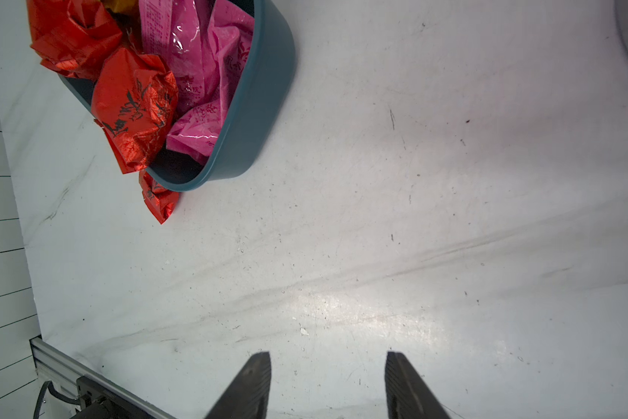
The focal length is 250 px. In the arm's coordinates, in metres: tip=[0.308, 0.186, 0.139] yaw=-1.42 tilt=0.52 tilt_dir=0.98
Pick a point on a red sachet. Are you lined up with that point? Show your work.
Red sachet: at (134, 100)
Spot straight below the gripper: (389, 272)
Offset right in the image: about -0.180 m
Offset up in the image: about 0.125 m
Image right, in the arm's axes = (cos(yaw), sin(yaw)) = (cos(-1.42), sin(-1.42)) = (0.150, -0.989)
Image up, in the arm's axes = (-sin(yaw), cos(yaw)) = (0.989, 0.150)
Move = offset right * image right + offset up * image up = -0.180 * (0.150, -0.989) + 0.125 * (0.989, 0.150) = (0.097, 0.197) m
Goal = tip + move = (0.308, 0.186) + (0.097, 0.197) = (0.405, 0.383) m
Distance to move = sqrt(0.097^2 + 0.197^2) = 0.220 m
Lined up (within 0.02 m)? 0.220 >= 0.02, so no
